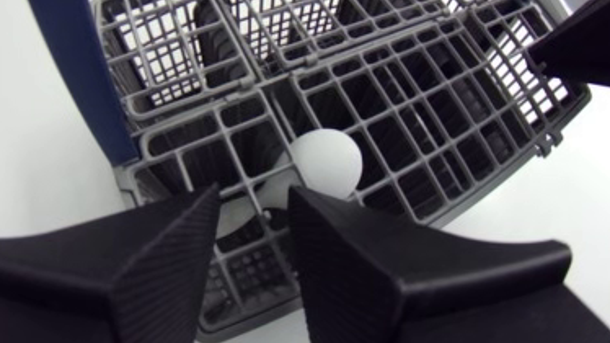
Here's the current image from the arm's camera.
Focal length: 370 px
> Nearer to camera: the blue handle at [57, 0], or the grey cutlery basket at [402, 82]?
the blue handle
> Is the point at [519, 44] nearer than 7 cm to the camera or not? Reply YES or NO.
NO
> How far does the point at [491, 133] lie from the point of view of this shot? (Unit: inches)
approximately 5.8 in
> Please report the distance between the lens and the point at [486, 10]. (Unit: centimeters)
approximately 15.8 cm
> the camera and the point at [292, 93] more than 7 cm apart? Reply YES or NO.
YES
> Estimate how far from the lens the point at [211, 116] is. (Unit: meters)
approximately 0.132 m
